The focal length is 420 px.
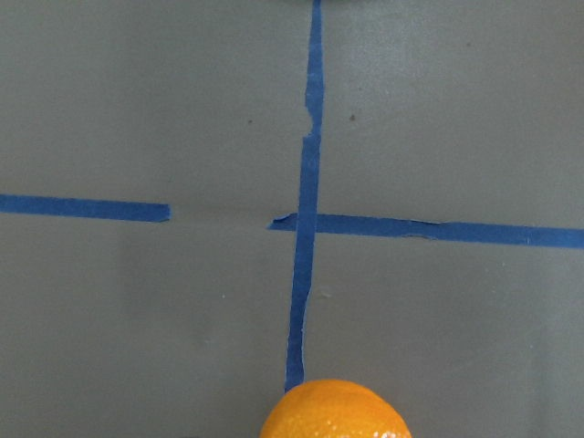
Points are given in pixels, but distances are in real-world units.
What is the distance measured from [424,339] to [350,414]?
6.5 centimetres

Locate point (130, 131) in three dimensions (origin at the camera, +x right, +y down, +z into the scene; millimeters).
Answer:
(-89, -47, 230)

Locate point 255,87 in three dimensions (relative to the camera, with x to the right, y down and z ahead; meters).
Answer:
(-0.021, -0.071, 0.230)

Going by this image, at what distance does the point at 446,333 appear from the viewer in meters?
0.215

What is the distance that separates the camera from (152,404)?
0.217 metres

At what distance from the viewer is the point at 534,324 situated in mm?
214

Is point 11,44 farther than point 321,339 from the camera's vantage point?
Yes

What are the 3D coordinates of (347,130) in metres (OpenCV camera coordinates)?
(0.029, -0.046, 0.226)

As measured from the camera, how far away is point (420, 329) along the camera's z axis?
216 mm

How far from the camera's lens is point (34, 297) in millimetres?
224

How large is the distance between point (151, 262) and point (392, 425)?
141 mm

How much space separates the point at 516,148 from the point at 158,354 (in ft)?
0.711

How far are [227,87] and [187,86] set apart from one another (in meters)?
0.022

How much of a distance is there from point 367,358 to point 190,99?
167mm

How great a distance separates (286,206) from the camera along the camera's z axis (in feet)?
0.733

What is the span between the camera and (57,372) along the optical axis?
0.722ft

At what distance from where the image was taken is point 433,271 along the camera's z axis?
0.218 metres

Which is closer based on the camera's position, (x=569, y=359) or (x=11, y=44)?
(x=569, y=359)

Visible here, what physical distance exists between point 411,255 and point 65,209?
0.186 meters

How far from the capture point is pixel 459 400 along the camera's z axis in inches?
8.35
